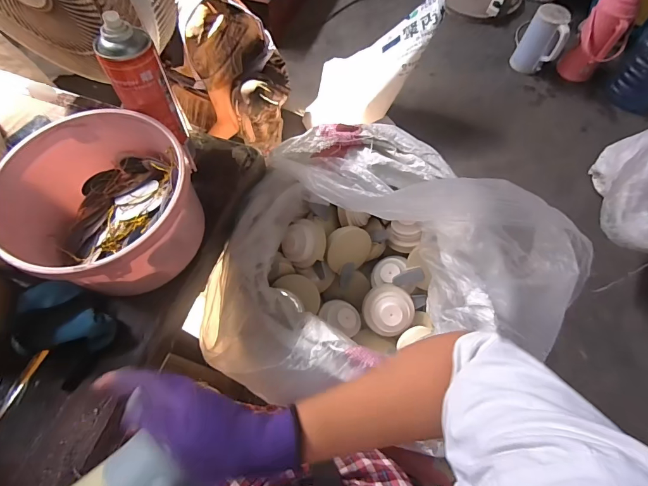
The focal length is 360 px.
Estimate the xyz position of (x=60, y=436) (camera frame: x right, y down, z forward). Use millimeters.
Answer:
(-314, 231, 429)

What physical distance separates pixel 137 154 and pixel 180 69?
71.8cm

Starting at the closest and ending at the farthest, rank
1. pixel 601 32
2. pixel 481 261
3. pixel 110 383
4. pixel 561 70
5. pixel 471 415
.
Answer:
pixel 471 415 → pixel 110 383 → pixel 481 261 → pixel 601 32 → pixel 561 70

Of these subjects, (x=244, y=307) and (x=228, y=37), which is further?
(x=228, y=37)

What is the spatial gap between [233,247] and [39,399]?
11.85 inches

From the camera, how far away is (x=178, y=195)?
1.346ft

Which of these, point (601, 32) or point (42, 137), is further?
point (601, 32)

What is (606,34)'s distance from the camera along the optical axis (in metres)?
1.522

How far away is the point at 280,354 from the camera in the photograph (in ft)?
1.643

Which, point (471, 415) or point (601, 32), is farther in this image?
point (601, 32)

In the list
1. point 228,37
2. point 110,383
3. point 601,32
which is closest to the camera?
point 110,383

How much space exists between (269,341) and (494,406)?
0.320 m

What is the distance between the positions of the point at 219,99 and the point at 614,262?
4.454ft

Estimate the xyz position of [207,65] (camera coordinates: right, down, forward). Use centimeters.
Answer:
(-34.3, -52.1, 105.6)

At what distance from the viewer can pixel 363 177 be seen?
0.559m

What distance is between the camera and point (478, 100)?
5.331 feet

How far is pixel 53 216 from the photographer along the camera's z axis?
0.487m

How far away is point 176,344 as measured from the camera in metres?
0.530

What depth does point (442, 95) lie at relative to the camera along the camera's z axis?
5.533 ft

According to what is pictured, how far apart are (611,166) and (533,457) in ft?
5.074

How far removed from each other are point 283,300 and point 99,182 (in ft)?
1.024

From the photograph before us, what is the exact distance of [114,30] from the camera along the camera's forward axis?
0.398 meters

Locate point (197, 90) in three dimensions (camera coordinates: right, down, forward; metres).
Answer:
(-0.407, -0.490, 1.154)
